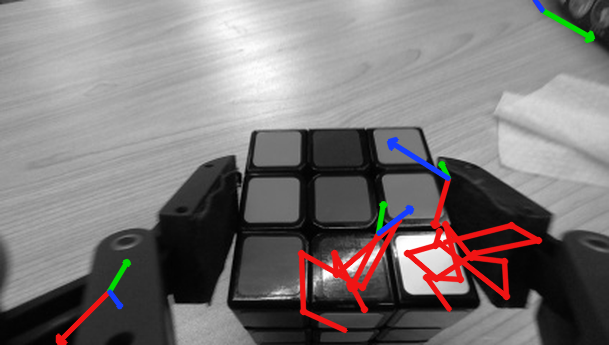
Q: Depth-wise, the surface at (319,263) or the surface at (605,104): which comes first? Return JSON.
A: {"answer": "surface at (319,263)"}
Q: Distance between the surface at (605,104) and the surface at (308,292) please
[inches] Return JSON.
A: {"answer_in": 8}
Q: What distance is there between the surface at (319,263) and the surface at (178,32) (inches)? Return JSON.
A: {"answer_in": 10}
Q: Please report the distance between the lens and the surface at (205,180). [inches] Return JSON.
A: {"answer_in": 3}
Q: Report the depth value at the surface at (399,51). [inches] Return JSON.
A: {"answer_in": 9}
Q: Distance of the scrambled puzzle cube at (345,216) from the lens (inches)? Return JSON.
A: {"answer_in": 3}
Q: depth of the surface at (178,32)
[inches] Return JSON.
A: {"answer_in": 10}
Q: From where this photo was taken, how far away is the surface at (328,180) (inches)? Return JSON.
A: {"answer_in": 3}
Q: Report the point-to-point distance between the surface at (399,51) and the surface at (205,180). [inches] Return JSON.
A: {"answer_in": 8}
